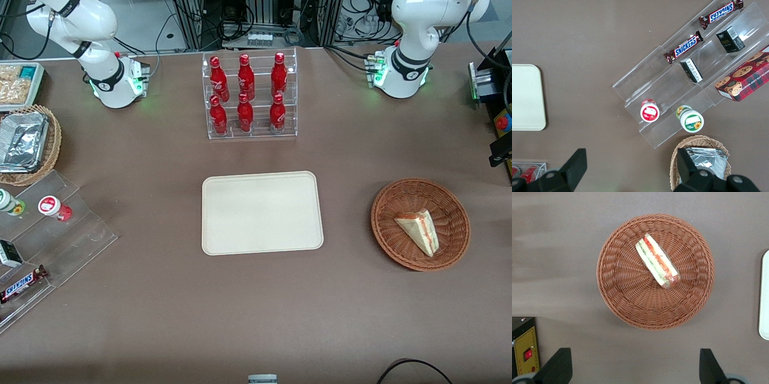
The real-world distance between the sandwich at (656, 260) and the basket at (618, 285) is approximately 15.2 cm.
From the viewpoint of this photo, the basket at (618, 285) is 59.6 cm away.
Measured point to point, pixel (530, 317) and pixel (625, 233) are 36.2 cm apart.
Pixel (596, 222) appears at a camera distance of 57.6 cm.
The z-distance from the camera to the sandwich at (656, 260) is 49.1 cm.
